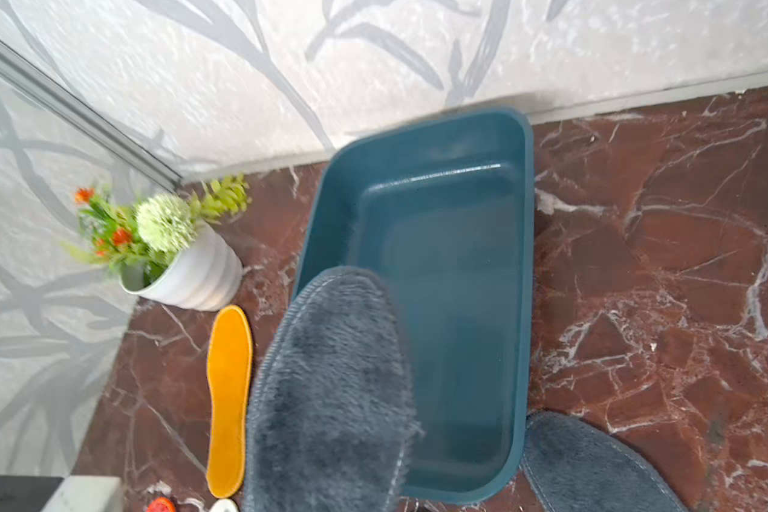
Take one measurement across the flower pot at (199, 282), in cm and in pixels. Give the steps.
Real span ≈ 12.0 cm
Edges: (153, 299), (235, 254)
Span in the image = √((235 - 153)² + (299 - 254)²) = 94 px
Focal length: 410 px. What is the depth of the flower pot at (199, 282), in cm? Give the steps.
Depth = focal length × real span / span in the image = 410 × 12.0 / 94 = 52.3 cm
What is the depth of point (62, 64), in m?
0.610
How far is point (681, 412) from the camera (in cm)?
31.9
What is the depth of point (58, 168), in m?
0.675
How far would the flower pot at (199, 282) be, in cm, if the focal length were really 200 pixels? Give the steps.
Depth = focal length × real span / span in the image = 200 × 12.0 / 94 = 25.5 cm
